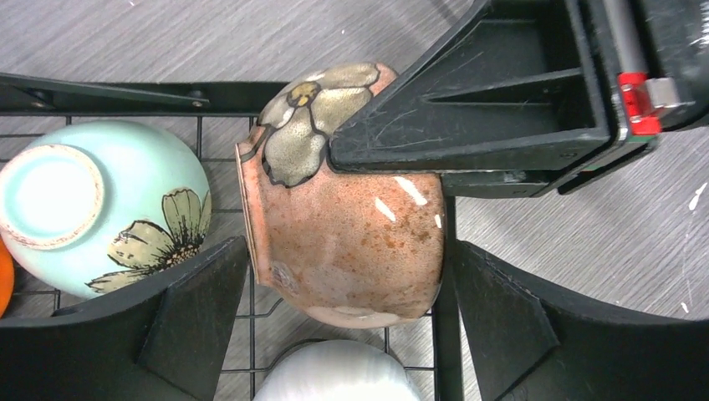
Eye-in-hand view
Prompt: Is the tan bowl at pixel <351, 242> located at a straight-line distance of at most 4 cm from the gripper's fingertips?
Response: yes

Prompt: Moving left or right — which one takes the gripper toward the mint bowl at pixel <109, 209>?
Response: left

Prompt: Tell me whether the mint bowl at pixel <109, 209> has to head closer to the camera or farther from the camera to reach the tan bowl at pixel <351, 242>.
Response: closer

